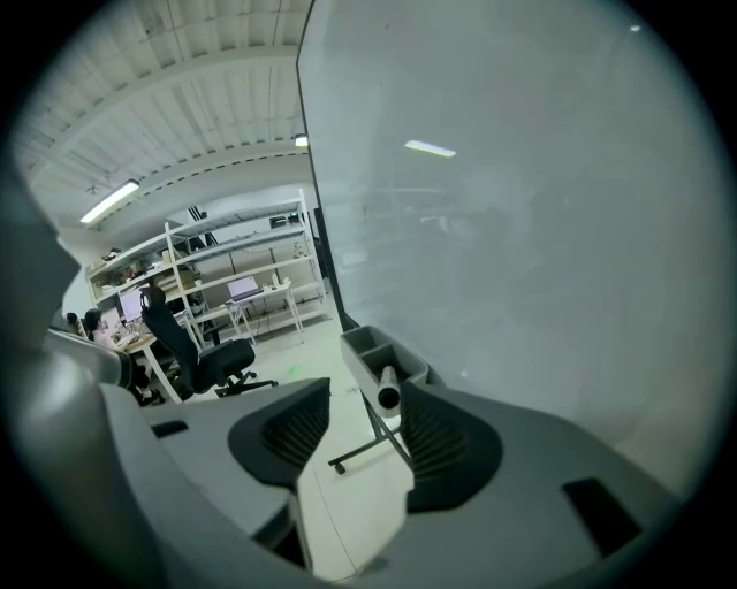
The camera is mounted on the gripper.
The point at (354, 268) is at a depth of 13.9in.
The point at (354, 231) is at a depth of 11.7in.
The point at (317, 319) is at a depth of 113.7in.
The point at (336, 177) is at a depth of 11.5in.
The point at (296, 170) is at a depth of 103.4in.
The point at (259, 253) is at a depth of 137.8in.
